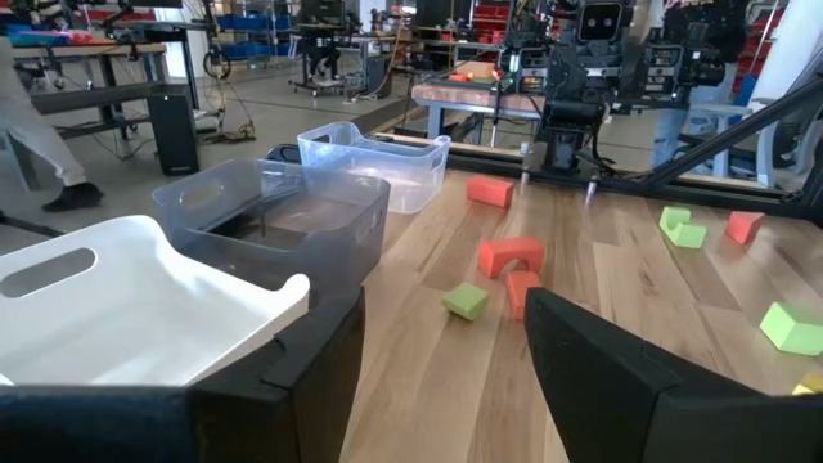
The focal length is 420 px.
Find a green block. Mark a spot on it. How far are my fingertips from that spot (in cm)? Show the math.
Where the fingertips would meet: at (453, 308), depth ≈ 11.0 cm
Green block: at (792, 322), depth ≈ 34.4 cm
Ahead = object depth - fingertip depth = 34.4 - 11.0 = 23.4 cm
Right of the fingertips ≈ 30.5 cm
Down from the fingertips ≈ 5.3 cm
Total distance = √(ahead² + right² + down²) = √(23.4² + 30.5² + 5.3²) = 38.8 cm
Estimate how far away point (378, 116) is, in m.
4.006
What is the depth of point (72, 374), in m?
0.286
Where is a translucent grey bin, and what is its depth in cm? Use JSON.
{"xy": [273, 220], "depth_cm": 52.1}
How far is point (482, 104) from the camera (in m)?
1.716
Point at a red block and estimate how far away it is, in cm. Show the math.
Pixel: (504, 250)
Edge pixels: (479, 261), (543, 251)
Apparent size = √((543 - 479)² + (261 - 251)²) = 65 px
Actual size ≈ 6.7 cm
Depth = focal length × actual size / apparent size = 420 × 6.7 / 65 = 43.3 cm
